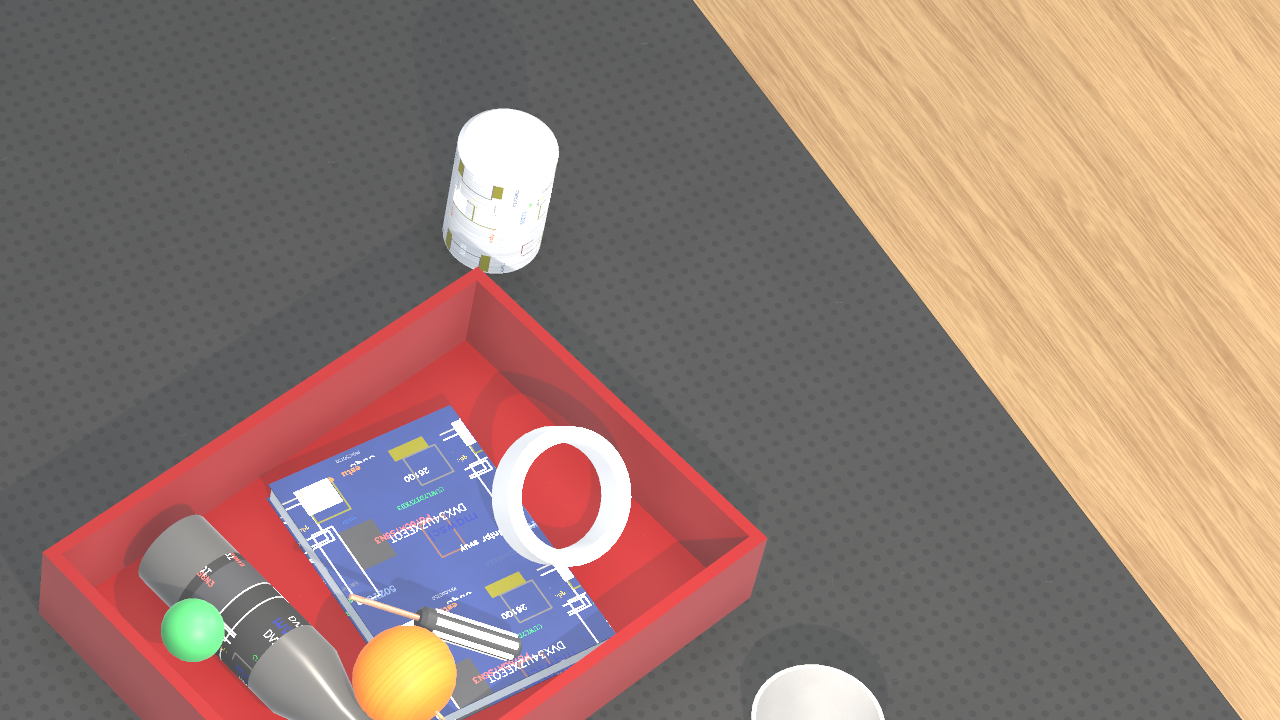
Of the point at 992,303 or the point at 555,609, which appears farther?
the point at 992,303

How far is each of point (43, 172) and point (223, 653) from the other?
0.460 metres

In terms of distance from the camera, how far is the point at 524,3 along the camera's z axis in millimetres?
3431

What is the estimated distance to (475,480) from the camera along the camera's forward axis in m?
3.128

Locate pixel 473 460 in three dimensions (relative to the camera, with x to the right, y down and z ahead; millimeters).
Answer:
(-118, 71, 3138)

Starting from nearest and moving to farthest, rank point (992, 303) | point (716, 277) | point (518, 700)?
point (518, 700)
point (716, 277)
point (992, 303)

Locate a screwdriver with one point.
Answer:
(458, 630)

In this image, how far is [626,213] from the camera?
10.893 ft

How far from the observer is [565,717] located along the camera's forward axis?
3.014m

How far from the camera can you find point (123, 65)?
3336 millimetres

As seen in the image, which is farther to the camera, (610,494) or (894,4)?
(894,4)

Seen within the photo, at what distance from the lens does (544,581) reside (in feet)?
10.122

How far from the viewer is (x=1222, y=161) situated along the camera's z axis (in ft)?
14.570

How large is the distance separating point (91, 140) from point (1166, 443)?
52.11 inches

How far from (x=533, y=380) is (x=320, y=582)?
8.90 inches

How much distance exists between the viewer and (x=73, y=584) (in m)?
2.964

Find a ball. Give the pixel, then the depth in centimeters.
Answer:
(192,630), 295.4 centimeters

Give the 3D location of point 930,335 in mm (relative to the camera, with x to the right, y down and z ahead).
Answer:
(217, -18, 3292)

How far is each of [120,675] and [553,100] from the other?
636 mm
